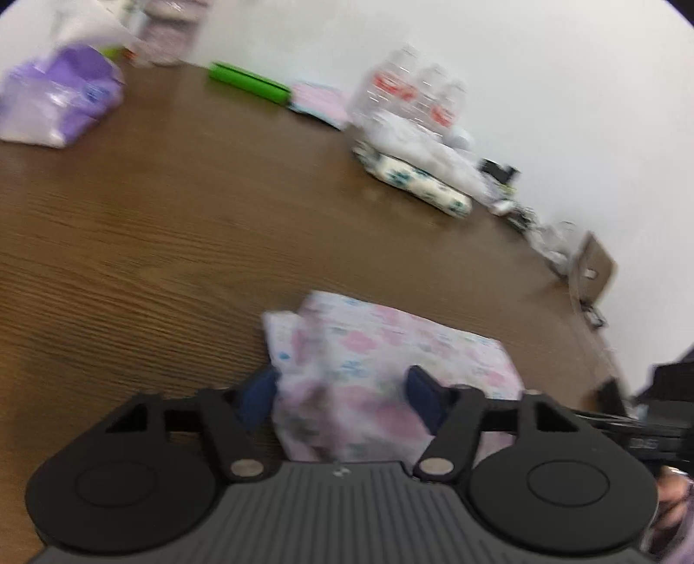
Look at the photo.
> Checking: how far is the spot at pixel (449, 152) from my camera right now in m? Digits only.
0.446
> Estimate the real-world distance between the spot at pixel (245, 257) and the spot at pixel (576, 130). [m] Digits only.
0.994
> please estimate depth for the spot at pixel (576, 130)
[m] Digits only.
0.685
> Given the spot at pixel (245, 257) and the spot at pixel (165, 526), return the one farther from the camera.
spot at pixel (245, 257)
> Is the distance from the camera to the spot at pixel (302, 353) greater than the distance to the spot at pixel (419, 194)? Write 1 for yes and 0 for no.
0
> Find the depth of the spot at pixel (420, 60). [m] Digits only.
0.560
